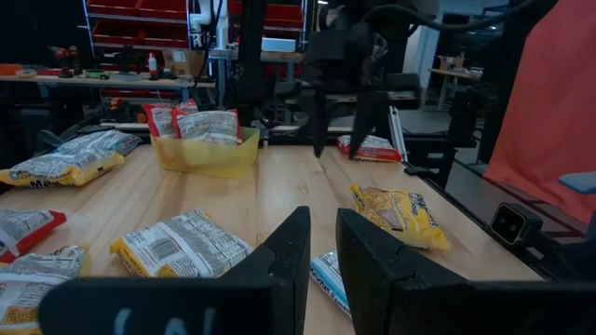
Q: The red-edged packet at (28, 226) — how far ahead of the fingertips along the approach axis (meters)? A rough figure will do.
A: About 0.20 meters.
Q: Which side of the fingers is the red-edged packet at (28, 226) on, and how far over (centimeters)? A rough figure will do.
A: Roughly 33 centimeters to the left.
